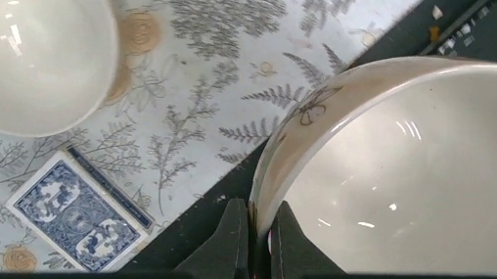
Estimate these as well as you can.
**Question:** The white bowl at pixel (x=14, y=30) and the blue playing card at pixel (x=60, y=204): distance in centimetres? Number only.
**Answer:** 12.4

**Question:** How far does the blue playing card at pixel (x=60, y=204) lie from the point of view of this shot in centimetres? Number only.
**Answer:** 30.7

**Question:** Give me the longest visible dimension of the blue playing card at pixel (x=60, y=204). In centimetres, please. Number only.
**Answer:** 8.3

